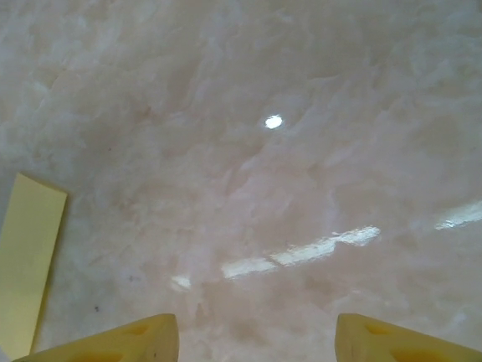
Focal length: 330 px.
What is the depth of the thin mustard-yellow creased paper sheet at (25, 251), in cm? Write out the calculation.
Physical size: about 19.0 cm
Opposite edges: (2, 349), (41, 185)
Size in pixels = sqrt((41 - 2)^2 + (349 - 185)^2) = 169 px
Depth = focal length * physical size / size in pixels = 330 * 19.0 / 169 = 37.1 cm
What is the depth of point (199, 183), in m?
0.279
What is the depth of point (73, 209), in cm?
33.3
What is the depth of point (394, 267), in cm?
22.0
